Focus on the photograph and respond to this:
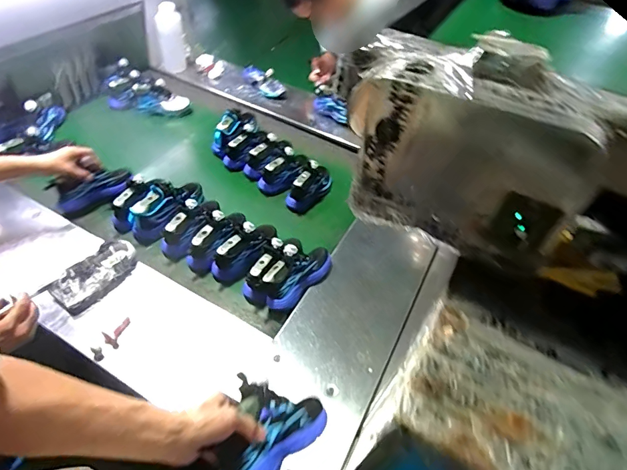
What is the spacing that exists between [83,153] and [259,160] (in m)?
0.50

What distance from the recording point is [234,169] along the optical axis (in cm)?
130.6

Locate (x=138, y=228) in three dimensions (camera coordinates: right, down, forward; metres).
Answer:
(-0.469, -0.017, 1.050)

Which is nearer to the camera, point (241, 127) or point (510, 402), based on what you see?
point (510, 402)

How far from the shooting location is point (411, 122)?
1.530ft

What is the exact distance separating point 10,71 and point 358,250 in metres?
1.17

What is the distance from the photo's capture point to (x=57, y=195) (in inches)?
41.33

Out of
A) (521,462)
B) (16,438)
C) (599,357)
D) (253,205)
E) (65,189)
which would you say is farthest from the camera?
(253,205)

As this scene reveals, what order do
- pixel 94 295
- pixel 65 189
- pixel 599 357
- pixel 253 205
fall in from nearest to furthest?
pixel 599 357, pixel 94 295, pixel 65 189, pixel 253 205

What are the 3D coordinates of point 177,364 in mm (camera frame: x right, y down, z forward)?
(-294, 279, 859)

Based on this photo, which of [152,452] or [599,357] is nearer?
[152,452]

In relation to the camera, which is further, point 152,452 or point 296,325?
point 296,325

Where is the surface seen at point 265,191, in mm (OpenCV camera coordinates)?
(-152, -137, 1256)

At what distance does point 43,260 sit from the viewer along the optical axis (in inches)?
40.59

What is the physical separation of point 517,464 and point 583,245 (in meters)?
0.29

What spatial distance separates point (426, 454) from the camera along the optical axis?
1.391 feet

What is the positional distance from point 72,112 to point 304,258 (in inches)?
42.45

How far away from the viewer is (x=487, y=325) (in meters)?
0.50

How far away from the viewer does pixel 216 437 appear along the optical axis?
469 mm

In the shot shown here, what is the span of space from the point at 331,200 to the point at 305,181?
12.4 cm

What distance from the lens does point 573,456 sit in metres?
0.42

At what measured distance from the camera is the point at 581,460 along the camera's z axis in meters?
0.42

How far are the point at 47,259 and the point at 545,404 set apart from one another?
3.688ft
